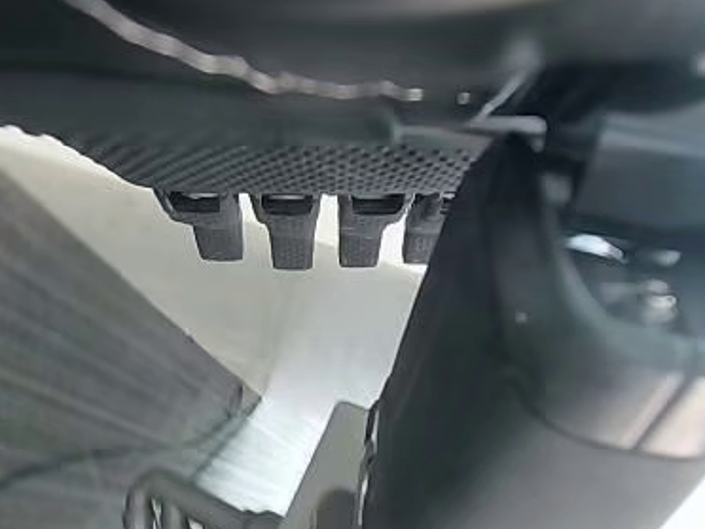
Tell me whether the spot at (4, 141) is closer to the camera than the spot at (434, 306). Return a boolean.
False
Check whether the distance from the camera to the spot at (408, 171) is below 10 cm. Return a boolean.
True
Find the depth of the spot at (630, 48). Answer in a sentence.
The spot at (630, 48) sits 4.5 cm from the camera.
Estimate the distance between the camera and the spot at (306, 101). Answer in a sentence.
The spot at (306, 101) appears at a camera distance of 5.6 cm.
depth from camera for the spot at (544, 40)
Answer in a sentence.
The spot at (544, 40) sits 4.5 cm from the camera.
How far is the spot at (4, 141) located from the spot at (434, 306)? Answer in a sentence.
The 3D distance between the spot at (4, 141) and the spot at (434, 306) comes to 80.4 cm.
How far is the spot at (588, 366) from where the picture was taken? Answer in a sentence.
The spot at (588, 366) appears at a camera distance of 4.6 cm.
